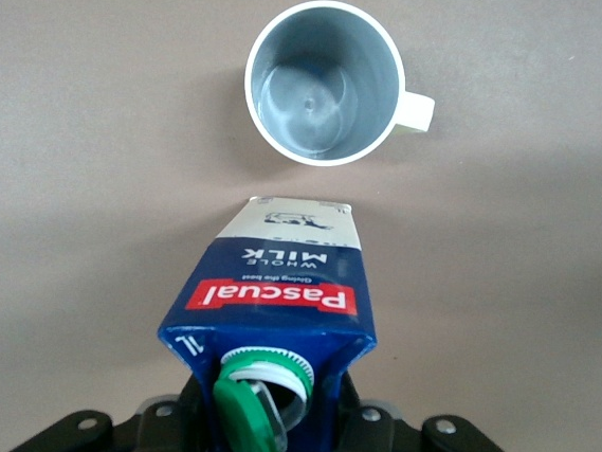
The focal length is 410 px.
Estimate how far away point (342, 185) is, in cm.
31.3
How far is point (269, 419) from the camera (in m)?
0.116
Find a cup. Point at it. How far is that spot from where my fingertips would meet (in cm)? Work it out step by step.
Where the fingertips would meet: at (273, 393), depth: about 16.4 cm
Cup: at (325, 93), depth: about 29.6 cm
Ahead = object depth - fingertip depth = 29.6 - 16.4 = 13.2 cm
Right of the fingertips: about 2.9 cm
Down from the fingertips: about -16.7 cm
Straight-line distance = sqrt(ahead^2 + right^2 + down^2) = sqrt(13.2^2 + 2.9^2 + (-16.7)^2) = 21.5 cm
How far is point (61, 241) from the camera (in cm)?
30.9
